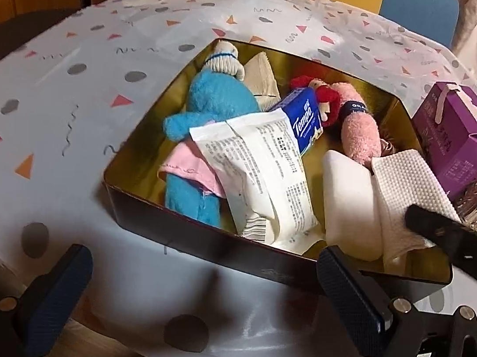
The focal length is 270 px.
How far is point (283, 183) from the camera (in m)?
0.190
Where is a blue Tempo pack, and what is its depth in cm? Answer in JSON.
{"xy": [300, 106], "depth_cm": 23.8}
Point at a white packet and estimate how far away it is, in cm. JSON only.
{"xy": [251, 152], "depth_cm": 19.1}
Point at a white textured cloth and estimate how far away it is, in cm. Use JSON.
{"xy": [405, 179], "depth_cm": 20.9}
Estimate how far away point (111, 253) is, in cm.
19.3
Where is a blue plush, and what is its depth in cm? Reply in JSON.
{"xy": [217, 96], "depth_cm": 22.2}
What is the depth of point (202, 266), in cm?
19.2
